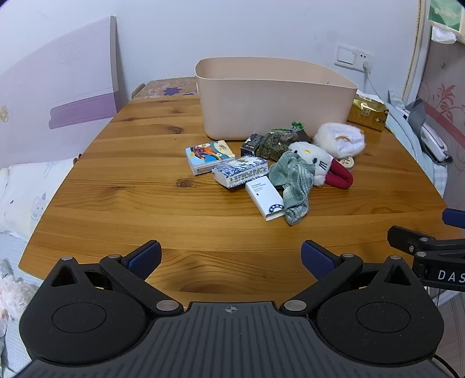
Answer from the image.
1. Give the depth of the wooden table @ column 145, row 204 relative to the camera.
Roughly 28 cm.
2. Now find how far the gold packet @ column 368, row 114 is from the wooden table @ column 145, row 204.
I'd say 51 cm.
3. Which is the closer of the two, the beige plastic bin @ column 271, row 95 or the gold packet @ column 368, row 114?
The nearer one is the beige plastic bin.
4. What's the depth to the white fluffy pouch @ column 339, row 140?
31 cm from the camera.
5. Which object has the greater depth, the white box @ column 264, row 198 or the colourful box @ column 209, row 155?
The farther one is the colourful box.
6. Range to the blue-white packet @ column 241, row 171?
27 cm, roughly.
